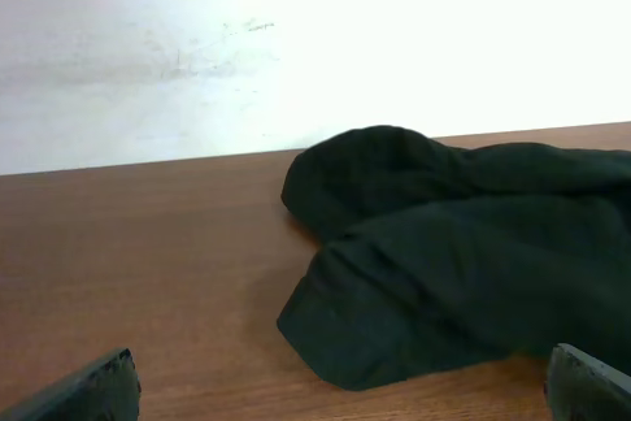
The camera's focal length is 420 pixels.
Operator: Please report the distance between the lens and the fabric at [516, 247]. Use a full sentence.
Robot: The z-distance from the camera to the fabric at [516, 247] is 298mm.
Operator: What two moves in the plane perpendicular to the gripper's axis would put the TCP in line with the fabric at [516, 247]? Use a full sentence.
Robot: Aligning the claw with the fabric at [516, 247] in the tool frame takes 122mm to the right and 76mm down.
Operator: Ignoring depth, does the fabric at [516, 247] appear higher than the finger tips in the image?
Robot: Yes.
